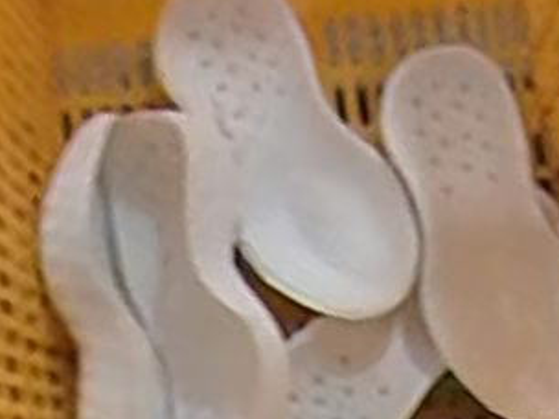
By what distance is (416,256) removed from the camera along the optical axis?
1.046 meters

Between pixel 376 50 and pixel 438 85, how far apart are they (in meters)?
0.079

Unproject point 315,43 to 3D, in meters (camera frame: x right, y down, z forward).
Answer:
(0.034, -0.154, 1.172)

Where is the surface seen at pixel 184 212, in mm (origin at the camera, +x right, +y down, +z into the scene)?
(-73, 2, 1026)

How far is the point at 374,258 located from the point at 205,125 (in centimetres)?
18.8

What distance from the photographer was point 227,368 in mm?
1040

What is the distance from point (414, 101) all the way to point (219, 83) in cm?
17.1

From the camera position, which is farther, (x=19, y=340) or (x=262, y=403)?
(x=262, y=403)

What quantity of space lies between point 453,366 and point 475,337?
3.1cm

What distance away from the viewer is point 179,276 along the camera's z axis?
1.029m

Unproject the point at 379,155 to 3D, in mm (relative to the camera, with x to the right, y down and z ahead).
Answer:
(86, -47, 1076)

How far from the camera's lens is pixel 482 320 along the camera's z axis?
102.2cm

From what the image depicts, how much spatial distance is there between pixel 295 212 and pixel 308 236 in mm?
23

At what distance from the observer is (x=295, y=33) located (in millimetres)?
1121

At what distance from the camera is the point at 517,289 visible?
103.1 cm

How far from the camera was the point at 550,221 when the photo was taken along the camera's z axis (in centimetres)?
104.9

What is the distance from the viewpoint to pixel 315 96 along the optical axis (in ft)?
3.613

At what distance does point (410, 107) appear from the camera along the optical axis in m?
1.092

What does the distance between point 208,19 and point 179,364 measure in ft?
1.020

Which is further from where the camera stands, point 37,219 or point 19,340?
point 37,219
